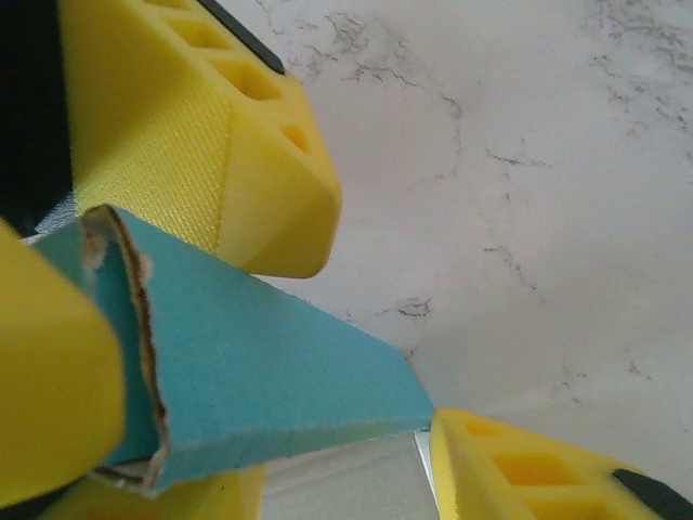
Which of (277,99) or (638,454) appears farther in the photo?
(638,454)

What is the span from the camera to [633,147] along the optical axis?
152 mm

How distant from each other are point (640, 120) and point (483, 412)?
12.0 centimetres

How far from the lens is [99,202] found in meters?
0.08

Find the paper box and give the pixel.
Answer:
(271, 356)

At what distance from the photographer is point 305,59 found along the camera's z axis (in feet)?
0.85

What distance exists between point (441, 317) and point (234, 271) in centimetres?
10.4

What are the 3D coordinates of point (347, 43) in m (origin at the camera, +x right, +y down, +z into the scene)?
(0.000, -0.128, 0.247)

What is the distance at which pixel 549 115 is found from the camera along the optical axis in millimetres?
172

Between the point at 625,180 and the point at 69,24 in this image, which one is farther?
the point at 625,180

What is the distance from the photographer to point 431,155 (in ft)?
0.62

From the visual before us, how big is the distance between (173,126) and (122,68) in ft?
0.04

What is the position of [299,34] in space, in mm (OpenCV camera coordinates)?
(-30, -148, 272)

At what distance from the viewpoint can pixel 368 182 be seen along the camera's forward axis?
20.0 cm

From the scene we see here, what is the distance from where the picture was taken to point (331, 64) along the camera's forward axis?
0.25 metres

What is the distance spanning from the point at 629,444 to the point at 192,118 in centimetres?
13.9

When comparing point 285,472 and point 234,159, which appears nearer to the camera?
point 234,159

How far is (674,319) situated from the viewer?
0.13 meters
